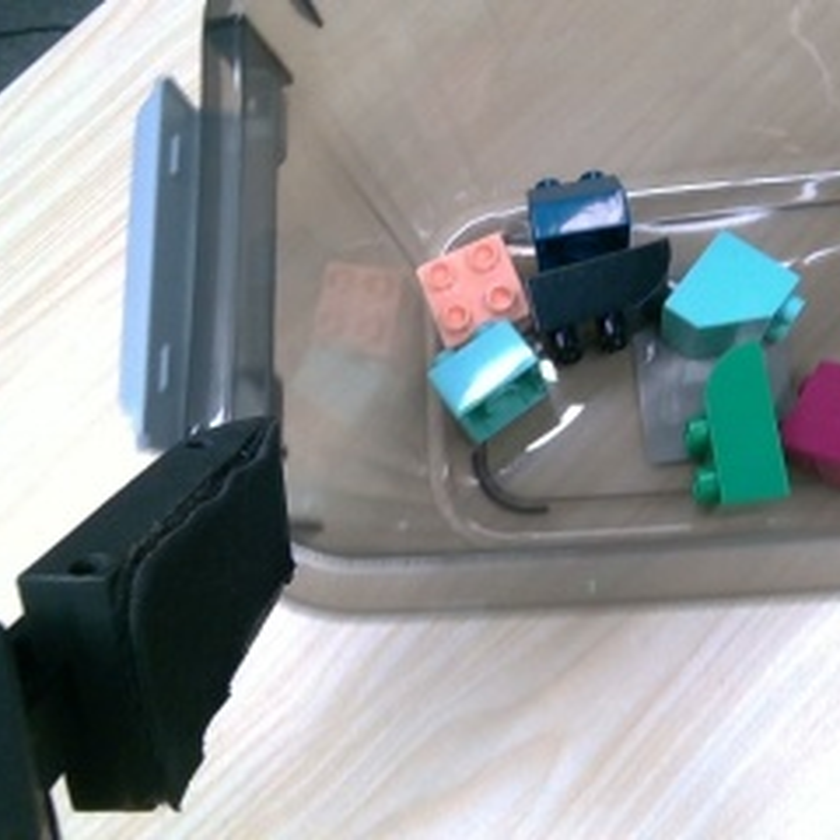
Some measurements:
Between the green brick at (743, 425) and the image centre, which has the smaller pixel x-coordinate, the object or the centre? Answer: the centre
To tow the salmon brick at (477, 285) farther from the green brick at (743, 425), which way should the robot drag it, left or right? Answer: left
Going by the picture, should the dark blue brick at (579, 215) be shifted right or left to make it less off-centre? Answer: left
Of left or right, which half of the picture contains the dark blue brick at (579, 215)? Answer: right
